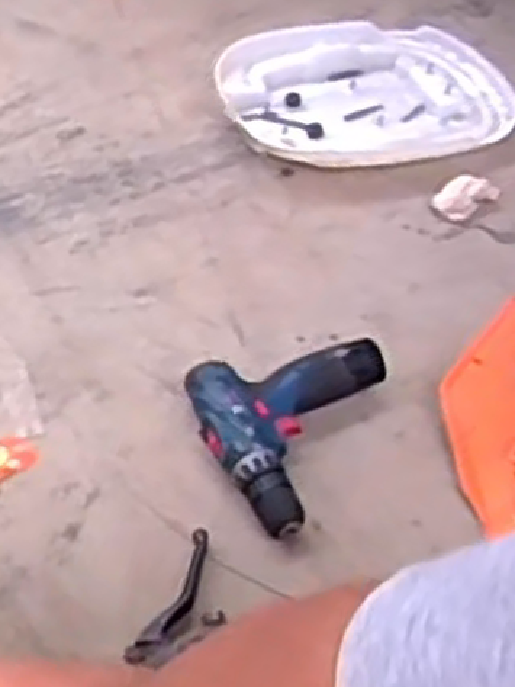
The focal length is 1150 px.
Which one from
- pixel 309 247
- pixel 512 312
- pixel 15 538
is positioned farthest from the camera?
pixel 309 247

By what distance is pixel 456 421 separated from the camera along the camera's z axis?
107.0cm

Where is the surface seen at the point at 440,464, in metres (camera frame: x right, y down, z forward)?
(0.162, 0.108, 1.051)

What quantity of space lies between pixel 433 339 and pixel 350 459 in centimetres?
17.5

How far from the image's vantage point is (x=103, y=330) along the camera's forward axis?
43.41 inches

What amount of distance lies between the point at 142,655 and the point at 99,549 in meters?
0.106

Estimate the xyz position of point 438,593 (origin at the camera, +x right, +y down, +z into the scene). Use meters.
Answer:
(0.049, 0.068, 0.319)

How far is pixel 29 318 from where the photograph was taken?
3.634 feet

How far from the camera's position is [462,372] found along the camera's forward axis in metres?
1.080

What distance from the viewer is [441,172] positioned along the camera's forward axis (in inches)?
51.70

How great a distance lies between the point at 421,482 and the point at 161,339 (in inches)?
10.87

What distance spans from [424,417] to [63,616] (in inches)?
15.47

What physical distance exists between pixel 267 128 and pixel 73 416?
1.514 feet

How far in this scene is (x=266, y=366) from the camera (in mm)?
1100

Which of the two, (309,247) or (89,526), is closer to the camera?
(89,526)

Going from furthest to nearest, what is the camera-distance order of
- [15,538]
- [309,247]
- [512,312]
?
[309,247]
[512,312]
[15,538]

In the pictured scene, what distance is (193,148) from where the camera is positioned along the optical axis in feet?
4.352

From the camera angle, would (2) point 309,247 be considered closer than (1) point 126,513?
No

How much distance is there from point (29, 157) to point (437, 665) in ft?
3.471

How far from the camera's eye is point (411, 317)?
1.160 metres

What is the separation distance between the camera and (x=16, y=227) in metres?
1.201

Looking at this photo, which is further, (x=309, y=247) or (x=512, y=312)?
(x=309, y=247)

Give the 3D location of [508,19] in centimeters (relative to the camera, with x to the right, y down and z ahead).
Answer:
(33.3, -43.3, 158.3)
